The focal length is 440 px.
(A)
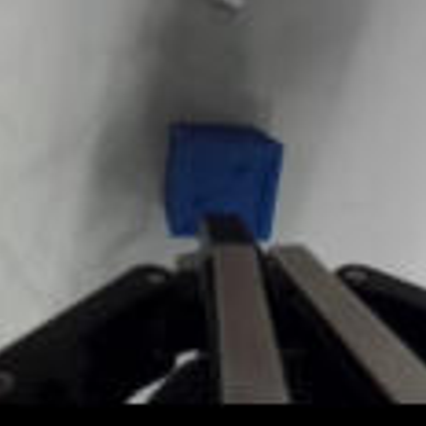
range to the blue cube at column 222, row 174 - 9.3 inches.
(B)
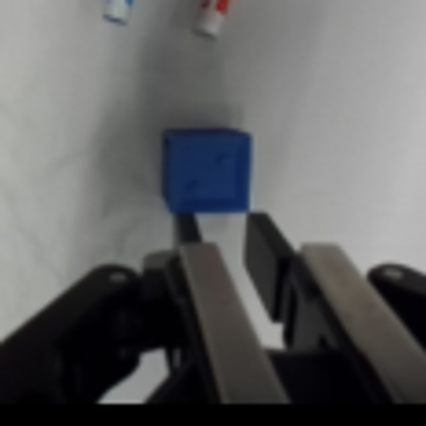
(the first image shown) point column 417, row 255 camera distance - 13.3 inches.
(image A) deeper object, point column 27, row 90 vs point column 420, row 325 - Point column 27, row 90.
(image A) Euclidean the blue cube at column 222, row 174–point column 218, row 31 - 3.5 inches.
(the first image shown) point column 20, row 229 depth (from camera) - 10.9 inches.
